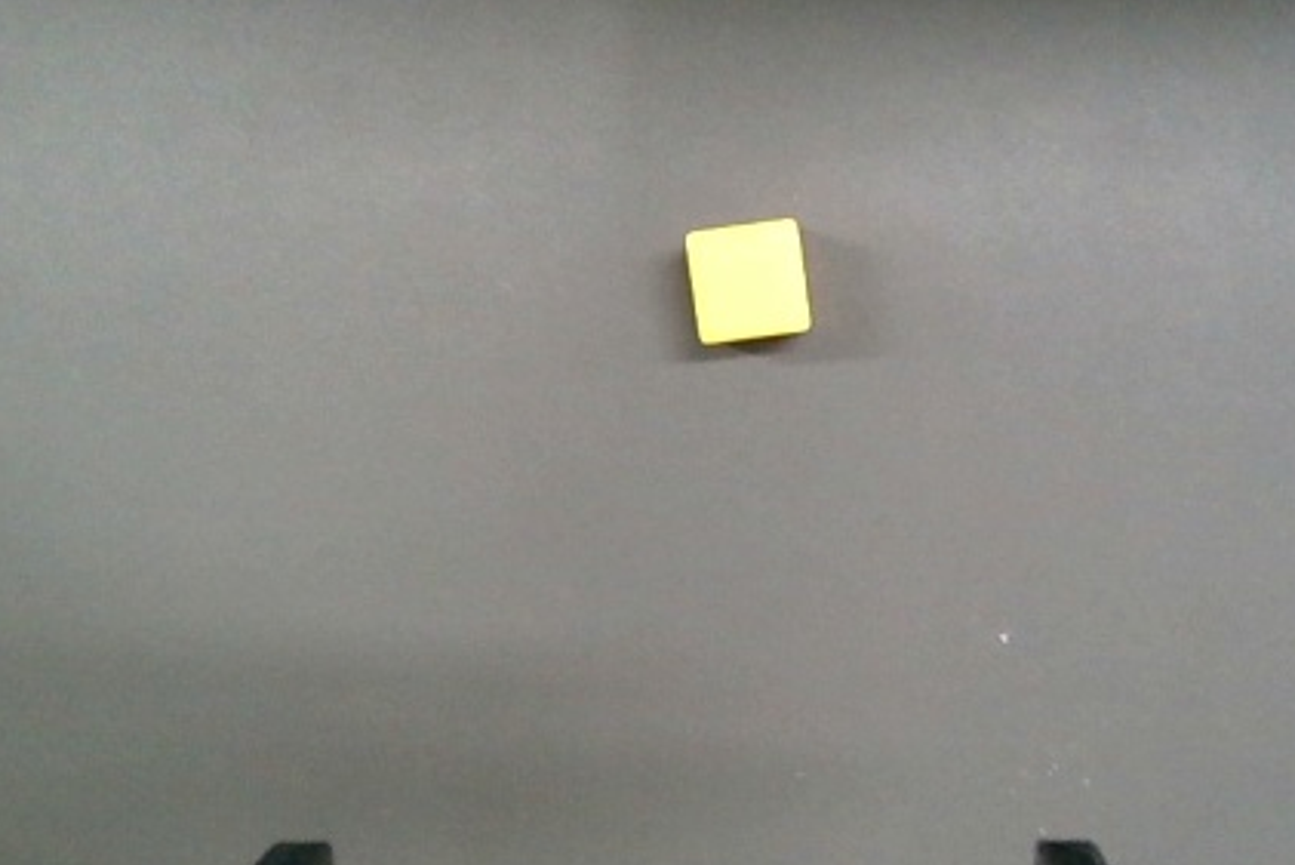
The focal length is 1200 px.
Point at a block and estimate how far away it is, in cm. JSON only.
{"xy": [752, 284], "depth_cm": 53.4}
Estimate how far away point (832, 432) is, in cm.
58.4
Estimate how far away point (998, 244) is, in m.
0.57
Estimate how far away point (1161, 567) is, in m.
0.58
